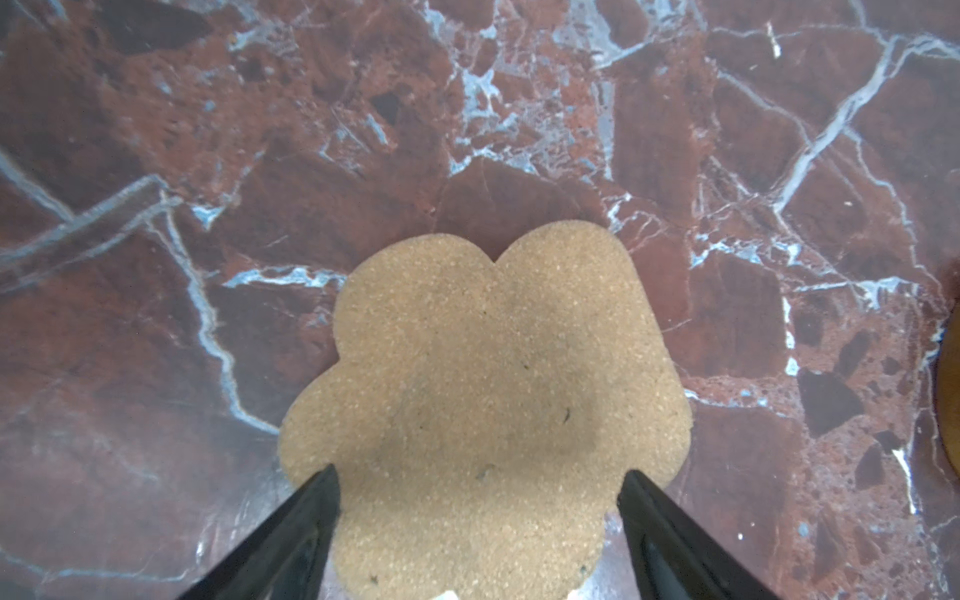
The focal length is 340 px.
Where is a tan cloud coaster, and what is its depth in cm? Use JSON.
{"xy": [483, 374], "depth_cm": 10.3}
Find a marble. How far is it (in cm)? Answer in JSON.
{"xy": [208, 155], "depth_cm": 9.8}
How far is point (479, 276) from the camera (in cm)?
10.3
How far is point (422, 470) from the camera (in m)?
0.100
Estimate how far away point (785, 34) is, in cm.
12.4
